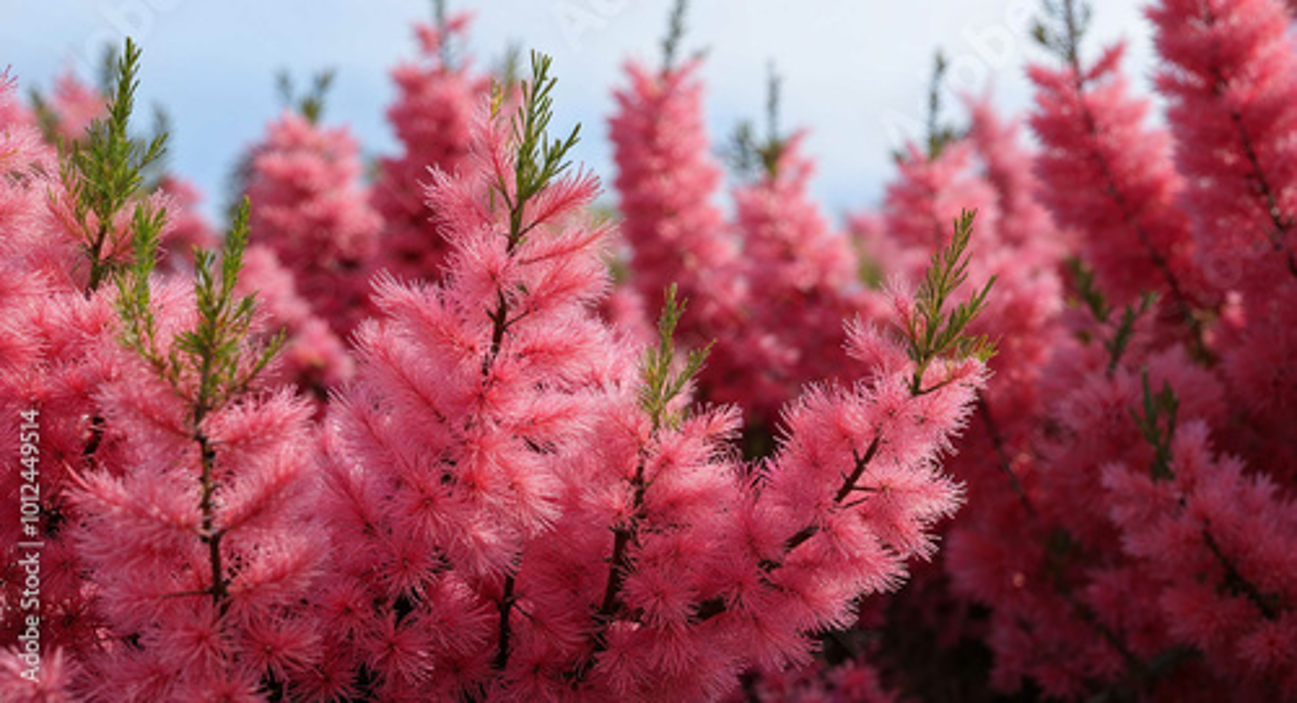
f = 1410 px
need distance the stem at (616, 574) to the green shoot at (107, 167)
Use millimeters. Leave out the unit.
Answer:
209
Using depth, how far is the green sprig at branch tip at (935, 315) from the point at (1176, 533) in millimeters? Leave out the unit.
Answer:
257
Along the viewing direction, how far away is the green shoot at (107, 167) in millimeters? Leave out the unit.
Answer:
454
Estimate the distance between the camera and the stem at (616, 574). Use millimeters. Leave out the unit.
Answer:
451
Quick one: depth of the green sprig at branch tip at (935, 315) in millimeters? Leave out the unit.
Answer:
415
